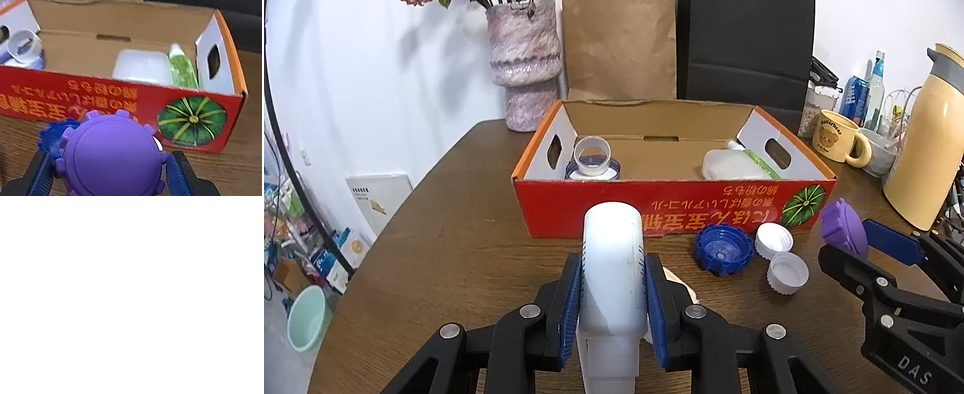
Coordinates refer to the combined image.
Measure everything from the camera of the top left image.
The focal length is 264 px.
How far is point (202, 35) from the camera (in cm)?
38.6
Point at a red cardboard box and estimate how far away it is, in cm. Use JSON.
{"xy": [71, 96], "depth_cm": 22.6}
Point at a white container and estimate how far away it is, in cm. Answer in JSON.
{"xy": [142, 66], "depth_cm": 28.1}
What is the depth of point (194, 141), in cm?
22.3
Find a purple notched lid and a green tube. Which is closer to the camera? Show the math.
Purple notched lid: pixel (112, 169), depth ≈ 10.7 cm
Green tube: pixel (183, 68), depth ≈ 29.4 cm
Comparison: 10.7 < 29.4
Closer to the camera: purple notched lid
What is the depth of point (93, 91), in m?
0.22
